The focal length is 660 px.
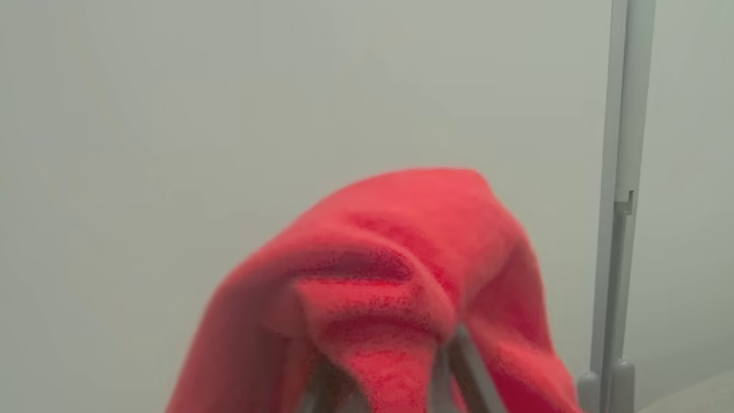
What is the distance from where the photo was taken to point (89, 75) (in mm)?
593

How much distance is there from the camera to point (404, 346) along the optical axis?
0.250 feet

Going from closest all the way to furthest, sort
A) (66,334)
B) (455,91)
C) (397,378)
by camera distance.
1. (397,378)
2. (66,334)
3. (455,91)

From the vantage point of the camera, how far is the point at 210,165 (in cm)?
64.9

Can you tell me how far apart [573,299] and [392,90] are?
400mm

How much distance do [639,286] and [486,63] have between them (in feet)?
1.40

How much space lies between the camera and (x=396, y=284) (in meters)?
0.08

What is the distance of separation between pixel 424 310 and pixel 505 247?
0.091 ft

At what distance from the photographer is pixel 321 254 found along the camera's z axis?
8.0cm

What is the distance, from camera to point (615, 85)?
850mm

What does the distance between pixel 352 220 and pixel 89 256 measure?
0.59 meters

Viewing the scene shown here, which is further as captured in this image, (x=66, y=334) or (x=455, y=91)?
(x=455, y=91)

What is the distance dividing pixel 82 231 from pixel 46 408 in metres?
0.17

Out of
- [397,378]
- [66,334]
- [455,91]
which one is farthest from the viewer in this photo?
[455,91]

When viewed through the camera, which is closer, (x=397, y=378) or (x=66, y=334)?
(x=397, y=378)

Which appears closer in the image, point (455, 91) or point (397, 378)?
point (397, 378)

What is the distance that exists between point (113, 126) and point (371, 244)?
57.9 cm

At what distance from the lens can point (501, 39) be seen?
0.76 meters

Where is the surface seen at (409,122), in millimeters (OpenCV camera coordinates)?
(49, -91, 732)

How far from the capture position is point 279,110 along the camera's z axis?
0.67 metres

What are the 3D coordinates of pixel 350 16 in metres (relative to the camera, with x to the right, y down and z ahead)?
(-0.014, -0.188, 0.684)

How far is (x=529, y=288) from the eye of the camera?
10.6 centimetres

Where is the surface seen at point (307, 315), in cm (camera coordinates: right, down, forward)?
(-0.7, 1.3, 7.8)
